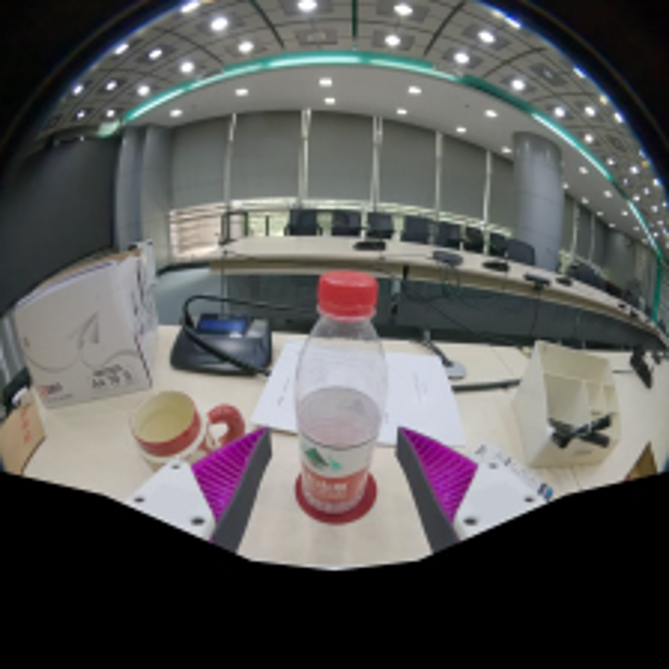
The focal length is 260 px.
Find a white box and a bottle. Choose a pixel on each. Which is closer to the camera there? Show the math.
White box: pixel (557, 371), depth ≈ 32.1 cm
Bottle: pixel (341, 374), depth ≈ 14.6 cm
Depths: 14.6 < 32.1
Closer to the camera: bottle
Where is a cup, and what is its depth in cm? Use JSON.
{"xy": [168, 425], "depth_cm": 19.8}
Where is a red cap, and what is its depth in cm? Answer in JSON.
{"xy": [338, 294], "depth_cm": 13.5}
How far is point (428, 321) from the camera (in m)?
1.881
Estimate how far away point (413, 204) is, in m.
4.542
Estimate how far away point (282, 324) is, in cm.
206.5
